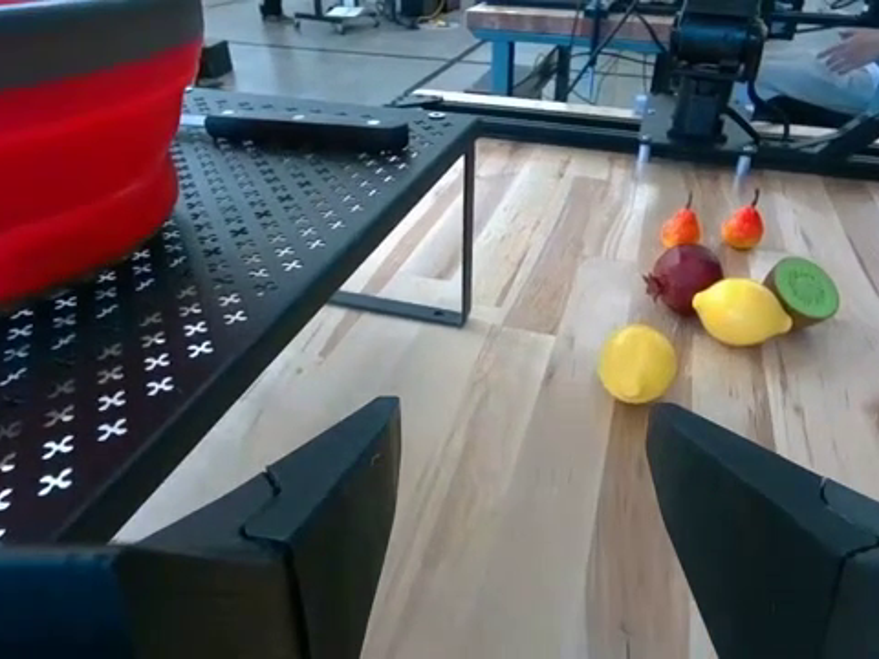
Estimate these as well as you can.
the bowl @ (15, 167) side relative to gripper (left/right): left
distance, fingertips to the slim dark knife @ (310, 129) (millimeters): 234
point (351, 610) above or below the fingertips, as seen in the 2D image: below
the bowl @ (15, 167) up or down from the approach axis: up
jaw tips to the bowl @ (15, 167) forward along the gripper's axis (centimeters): 5.0
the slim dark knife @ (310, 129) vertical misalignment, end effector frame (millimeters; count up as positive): 51
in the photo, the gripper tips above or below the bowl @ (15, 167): below
